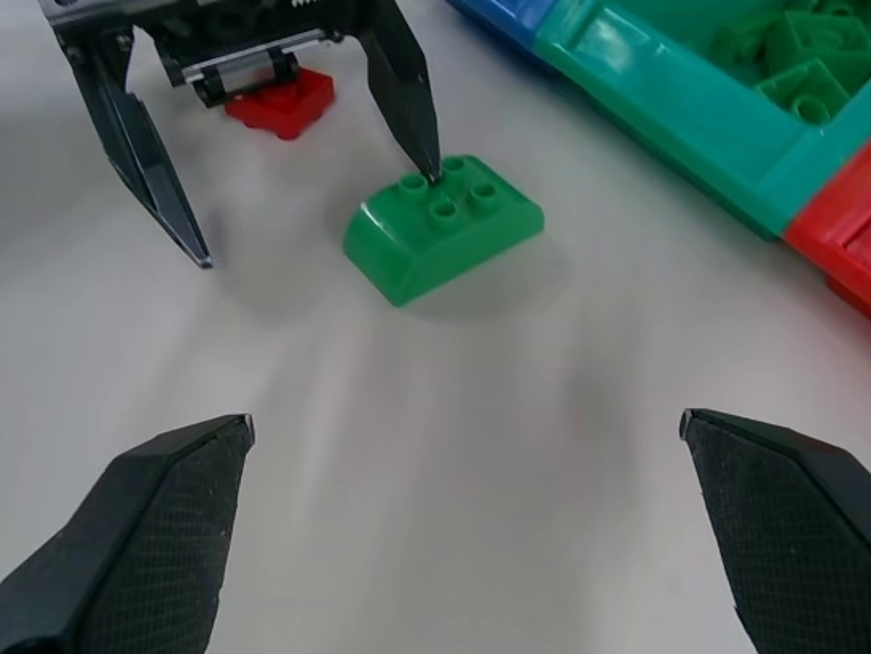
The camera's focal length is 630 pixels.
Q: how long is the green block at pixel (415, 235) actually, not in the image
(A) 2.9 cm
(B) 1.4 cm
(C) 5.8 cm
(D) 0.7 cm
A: (C) 5.8 cm
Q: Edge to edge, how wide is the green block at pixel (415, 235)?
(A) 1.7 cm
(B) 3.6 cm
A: (B) 3.6 cm
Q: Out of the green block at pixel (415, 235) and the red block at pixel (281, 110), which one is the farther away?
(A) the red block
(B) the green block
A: (A) the red block
